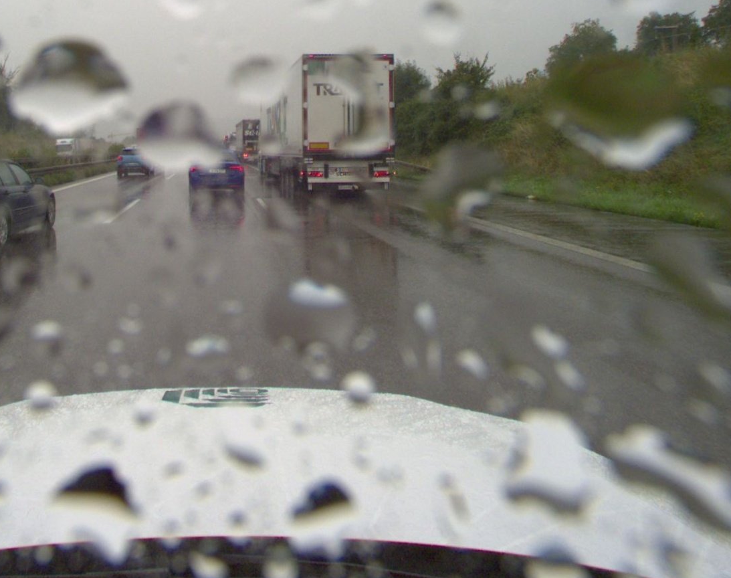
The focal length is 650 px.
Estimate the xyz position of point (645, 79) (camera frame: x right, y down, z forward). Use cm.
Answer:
(1039, -817, 2722)

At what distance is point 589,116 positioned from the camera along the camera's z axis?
26902mm

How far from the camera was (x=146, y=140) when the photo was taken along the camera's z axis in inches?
2765

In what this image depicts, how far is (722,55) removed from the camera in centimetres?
2425

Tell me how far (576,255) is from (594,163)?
50.5 feet

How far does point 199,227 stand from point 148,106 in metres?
57.3

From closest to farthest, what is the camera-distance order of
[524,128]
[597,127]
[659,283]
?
[659,283] → [597,127] → [524,128]

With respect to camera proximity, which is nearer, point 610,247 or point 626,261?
point 626,261

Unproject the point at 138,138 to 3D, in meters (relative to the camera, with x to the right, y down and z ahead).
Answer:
(-26.19, -16.65, 69.88)

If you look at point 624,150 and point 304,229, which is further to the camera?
point 624,150

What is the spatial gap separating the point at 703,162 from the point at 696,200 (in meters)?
2.14

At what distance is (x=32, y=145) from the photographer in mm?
24447

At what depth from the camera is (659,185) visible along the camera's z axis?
1979 cm

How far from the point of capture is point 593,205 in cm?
1665

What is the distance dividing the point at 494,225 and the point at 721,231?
3.87 m

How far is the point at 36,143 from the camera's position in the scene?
2468cm

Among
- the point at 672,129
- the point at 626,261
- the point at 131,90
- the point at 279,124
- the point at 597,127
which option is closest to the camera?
the point at 626,261

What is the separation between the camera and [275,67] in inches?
680

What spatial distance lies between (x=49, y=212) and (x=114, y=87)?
63.9 m

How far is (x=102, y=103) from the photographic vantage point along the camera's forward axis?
67.4 meters

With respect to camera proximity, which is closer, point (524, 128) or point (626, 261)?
point (626, 261)

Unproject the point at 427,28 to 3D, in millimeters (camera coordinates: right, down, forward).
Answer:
(1631, -6976, 17524)

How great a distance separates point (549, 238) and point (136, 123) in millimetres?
67217
